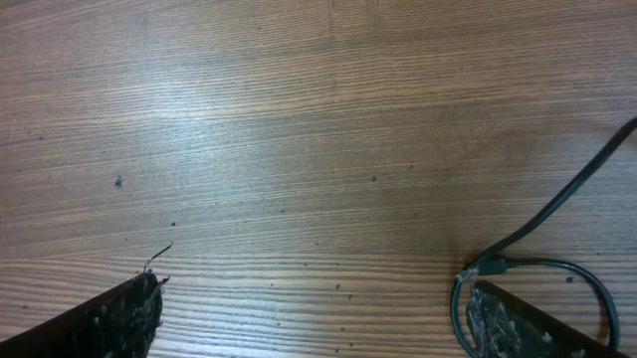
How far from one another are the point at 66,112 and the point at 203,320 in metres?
0.235

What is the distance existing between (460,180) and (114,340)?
9.84 inches

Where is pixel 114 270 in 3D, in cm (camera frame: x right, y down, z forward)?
(-19.6, 8.7, 30.7)

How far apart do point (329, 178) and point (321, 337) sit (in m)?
0.142

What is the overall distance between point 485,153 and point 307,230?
0.522 feet

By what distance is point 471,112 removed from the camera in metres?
0.257

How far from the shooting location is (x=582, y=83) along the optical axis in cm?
24.5

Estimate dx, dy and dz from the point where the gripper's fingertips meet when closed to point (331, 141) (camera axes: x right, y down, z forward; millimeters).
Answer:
(12, -66, 177)

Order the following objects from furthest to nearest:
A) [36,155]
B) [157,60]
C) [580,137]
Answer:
1. [36,155]
2. [157,60]
3. [580,137]

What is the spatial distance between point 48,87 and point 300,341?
0.335m

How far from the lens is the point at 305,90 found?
0.273 meters

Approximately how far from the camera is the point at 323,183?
0.904 ft

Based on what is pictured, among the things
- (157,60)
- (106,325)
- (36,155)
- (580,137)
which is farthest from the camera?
(36,155)

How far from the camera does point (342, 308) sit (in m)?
0.281

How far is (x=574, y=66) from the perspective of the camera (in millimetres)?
245

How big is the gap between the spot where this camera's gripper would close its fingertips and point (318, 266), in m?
0.190

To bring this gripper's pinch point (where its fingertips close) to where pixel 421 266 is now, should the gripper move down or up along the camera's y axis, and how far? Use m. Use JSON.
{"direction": "down", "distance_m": 0.038}

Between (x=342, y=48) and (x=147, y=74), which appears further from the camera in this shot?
(x=147, y=74)

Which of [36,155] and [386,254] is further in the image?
[36,155]

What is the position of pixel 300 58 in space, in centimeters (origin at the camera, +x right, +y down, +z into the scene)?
(-1.6, -10.3, 27.1)

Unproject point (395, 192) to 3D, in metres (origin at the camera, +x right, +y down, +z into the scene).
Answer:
(0.063, 0.010, 0.268)

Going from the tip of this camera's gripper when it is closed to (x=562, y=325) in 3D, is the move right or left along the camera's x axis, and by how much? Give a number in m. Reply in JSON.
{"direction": "right", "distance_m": 0.052}

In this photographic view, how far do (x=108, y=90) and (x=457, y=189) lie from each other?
32.1 centimetres

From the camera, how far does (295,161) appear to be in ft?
0.910

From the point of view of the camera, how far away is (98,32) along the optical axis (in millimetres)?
293

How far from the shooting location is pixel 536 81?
0.818ft

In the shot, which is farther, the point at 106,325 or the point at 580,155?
the point at 580,155
